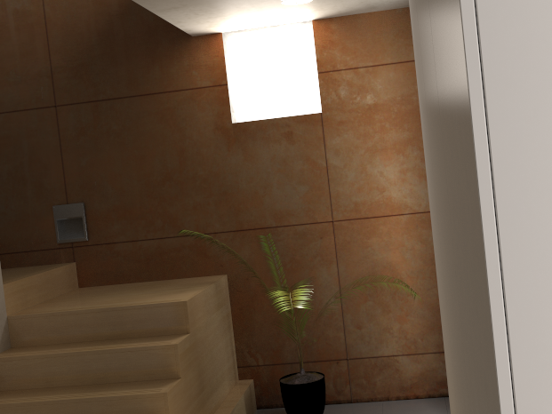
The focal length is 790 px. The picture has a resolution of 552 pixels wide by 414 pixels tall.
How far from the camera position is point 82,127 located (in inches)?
212

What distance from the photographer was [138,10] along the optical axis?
5.28 metres

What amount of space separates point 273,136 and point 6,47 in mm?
1951

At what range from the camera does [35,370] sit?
4199 mm

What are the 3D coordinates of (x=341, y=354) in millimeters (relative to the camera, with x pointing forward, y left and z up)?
(5200, -435, -978)

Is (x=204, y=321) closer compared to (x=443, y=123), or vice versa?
(x=443, y=123)

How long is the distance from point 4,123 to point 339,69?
233cm

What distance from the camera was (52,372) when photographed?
4.18 m

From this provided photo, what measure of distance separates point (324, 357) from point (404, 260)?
0.83 m

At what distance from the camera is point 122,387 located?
13.2 feet

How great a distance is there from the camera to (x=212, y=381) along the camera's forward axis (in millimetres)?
4666

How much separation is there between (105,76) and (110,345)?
77.9 inches

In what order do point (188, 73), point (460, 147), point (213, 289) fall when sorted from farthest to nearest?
point (188, 73), point (213, 289), point (460, 147)

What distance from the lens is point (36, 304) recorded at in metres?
4.84

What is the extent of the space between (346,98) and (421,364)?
180 cm

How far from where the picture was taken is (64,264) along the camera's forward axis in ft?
17.7

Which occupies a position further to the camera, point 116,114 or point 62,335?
point 116,114

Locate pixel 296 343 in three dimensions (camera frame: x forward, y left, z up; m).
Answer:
(5.24, -0.14, -0.91)

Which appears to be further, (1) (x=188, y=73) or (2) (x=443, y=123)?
(1) (x=188, y=73)

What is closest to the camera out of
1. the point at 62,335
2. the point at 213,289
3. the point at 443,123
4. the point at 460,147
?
the point at 460,147

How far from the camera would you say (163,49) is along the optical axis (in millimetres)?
5270

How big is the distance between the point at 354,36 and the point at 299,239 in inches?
53.7

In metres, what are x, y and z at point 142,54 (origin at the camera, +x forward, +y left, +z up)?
(5.29, 0.89, 1.02)
